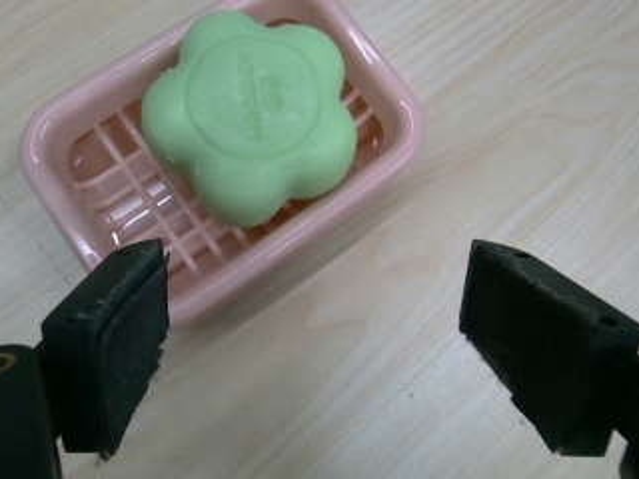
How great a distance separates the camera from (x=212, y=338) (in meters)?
0.158

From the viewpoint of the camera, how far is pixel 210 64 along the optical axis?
0.121 meters

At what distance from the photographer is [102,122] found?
0.146 meters

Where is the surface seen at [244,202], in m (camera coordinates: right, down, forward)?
(-0.022, -0.011, 0.122)

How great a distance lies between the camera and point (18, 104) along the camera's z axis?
0.159 m

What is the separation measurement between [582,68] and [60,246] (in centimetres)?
23.4

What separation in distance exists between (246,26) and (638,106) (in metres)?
0.180

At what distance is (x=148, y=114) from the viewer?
12.0cm

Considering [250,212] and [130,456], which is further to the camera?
[130,456]

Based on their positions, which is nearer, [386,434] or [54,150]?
[54,150]

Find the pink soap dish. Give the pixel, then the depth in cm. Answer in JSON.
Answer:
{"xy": [70, 130], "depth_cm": 13.8}

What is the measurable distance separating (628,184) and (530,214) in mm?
48

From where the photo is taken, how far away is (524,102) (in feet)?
0.648

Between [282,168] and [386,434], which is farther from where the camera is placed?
[386,434]

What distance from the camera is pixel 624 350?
7.0 cm

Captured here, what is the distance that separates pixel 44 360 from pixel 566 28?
0.240m

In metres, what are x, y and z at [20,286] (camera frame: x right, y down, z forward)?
(-0.110, 0.017, 0.149)

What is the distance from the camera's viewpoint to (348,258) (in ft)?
0.565
